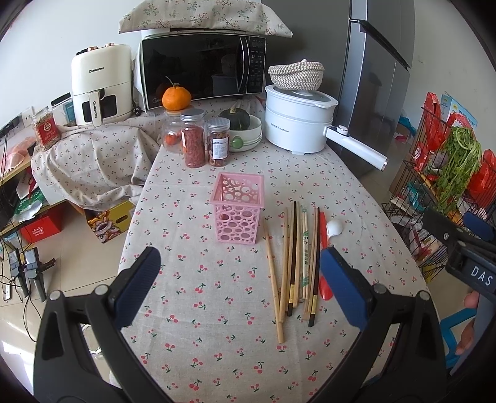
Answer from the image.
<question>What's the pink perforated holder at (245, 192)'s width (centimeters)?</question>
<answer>Approximately 6.6 centimeters</answer>
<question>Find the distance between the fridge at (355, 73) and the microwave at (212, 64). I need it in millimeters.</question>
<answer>Approximately 496 millimeters</answer>
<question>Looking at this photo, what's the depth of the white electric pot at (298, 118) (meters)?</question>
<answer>Approximately 0.479 meters</answer>
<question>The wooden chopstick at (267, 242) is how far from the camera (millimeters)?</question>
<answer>Approximately 328 millimeters</answer>
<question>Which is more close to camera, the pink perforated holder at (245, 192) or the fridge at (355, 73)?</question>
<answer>The pink perforated holder</answer>
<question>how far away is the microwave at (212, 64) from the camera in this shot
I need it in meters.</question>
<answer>Approximately 0.532 meters</answer>
